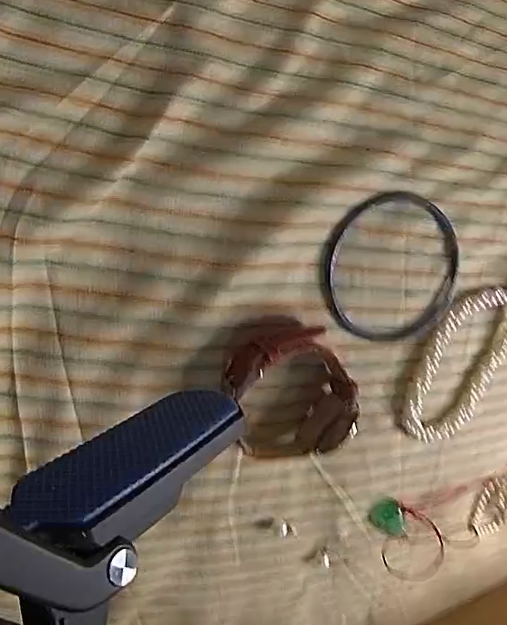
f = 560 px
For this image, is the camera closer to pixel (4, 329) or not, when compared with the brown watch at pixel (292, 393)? yes
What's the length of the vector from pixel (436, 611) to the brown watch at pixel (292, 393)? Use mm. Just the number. 215
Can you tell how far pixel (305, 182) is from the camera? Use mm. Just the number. 228
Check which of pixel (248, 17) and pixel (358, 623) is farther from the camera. pixel (358, 623)
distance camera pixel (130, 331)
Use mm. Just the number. 223
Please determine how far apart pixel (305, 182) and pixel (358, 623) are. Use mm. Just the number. 270
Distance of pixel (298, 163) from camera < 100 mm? no
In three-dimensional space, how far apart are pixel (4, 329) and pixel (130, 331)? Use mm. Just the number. 51
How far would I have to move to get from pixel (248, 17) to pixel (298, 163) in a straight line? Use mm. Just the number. 64
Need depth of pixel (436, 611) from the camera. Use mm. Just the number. 336
